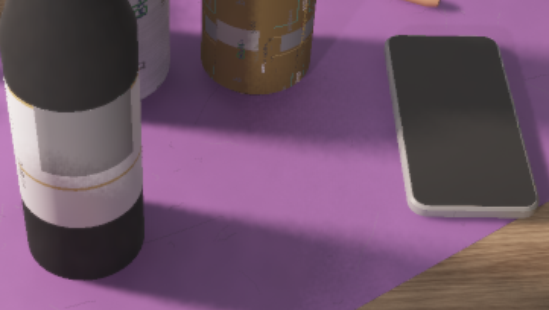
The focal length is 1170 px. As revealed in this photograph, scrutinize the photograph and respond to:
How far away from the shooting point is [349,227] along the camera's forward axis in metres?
0.612

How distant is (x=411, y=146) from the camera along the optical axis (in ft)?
2.115

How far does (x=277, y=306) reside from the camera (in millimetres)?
573

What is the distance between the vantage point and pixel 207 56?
0.672 metres
